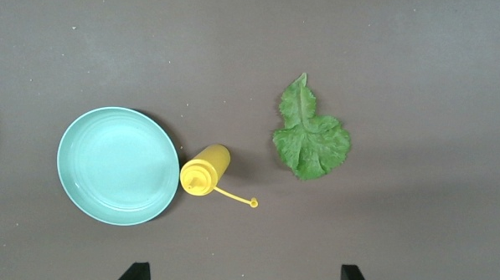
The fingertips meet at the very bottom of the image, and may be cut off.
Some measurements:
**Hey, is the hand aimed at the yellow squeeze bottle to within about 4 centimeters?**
No

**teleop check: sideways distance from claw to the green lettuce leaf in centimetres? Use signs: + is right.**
8.5

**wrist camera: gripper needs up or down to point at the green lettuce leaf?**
up

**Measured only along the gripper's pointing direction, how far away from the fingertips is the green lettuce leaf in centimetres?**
37.4

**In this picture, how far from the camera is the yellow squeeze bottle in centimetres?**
39.5

